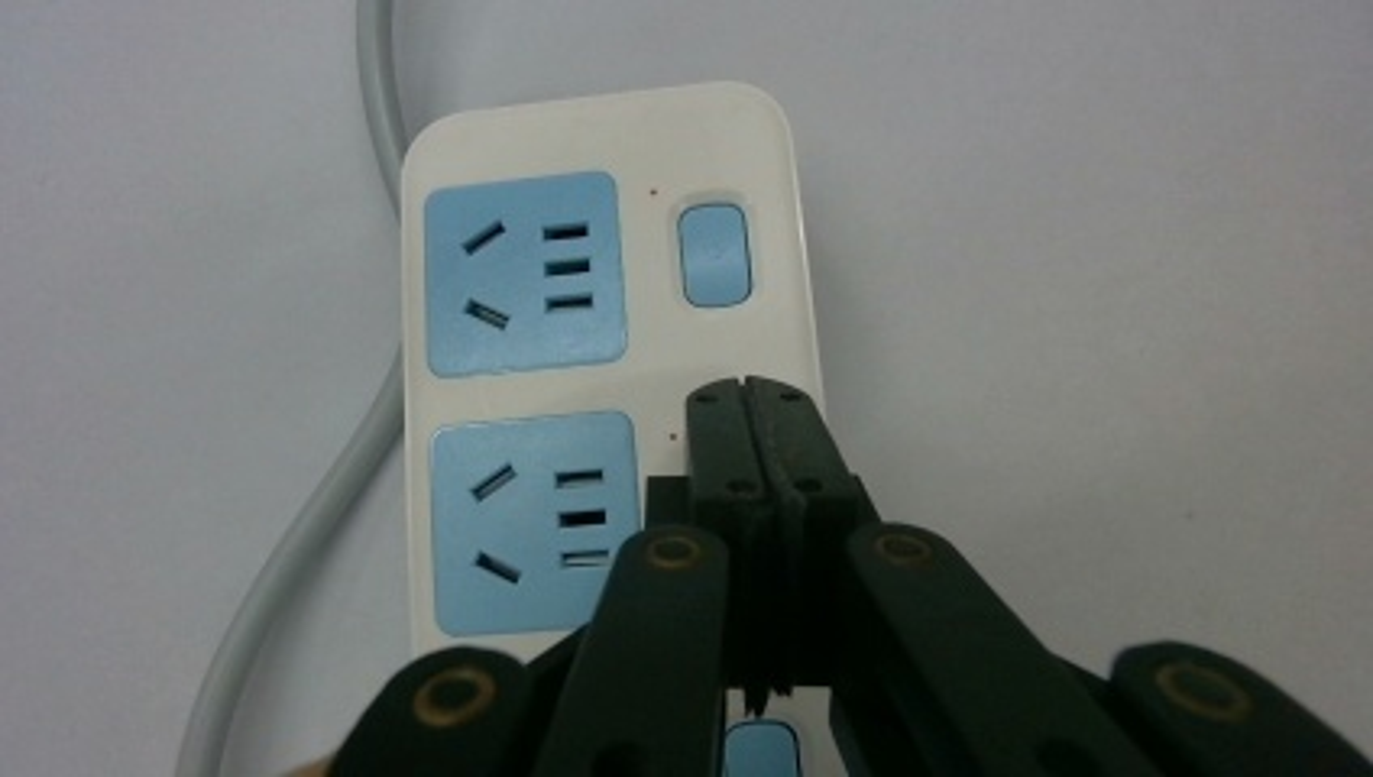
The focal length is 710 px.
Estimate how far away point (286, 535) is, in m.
0.142
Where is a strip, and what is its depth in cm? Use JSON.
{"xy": [535, 373], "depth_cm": 11.7}
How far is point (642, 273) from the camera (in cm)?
11.9
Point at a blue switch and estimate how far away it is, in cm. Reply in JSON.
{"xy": [717, 254], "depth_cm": 12.0}
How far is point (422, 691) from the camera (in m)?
0.055
